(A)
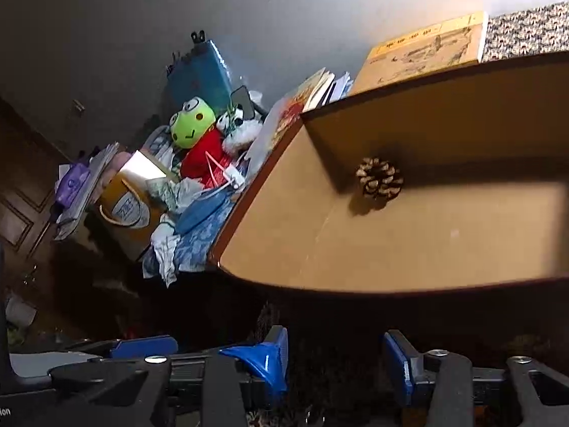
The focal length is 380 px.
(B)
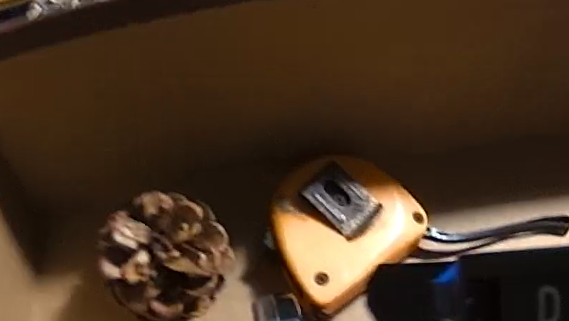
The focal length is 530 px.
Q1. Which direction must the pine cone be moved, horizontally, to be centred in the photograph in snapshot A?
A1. left

